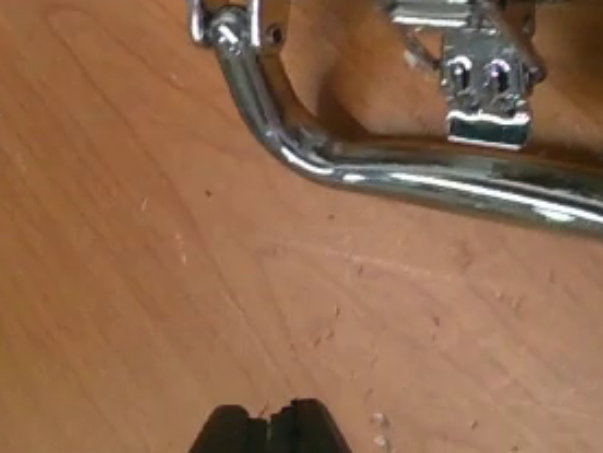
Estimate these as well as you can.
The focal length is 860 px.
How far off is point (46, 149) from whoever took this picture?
approx. 23.4 cm
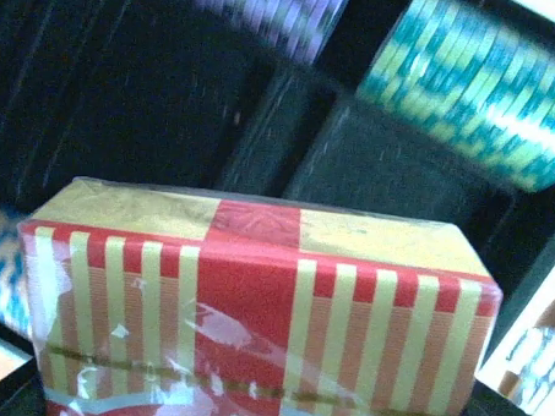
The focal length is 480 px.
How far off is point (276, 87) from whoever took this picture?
approx. 17.5 cm
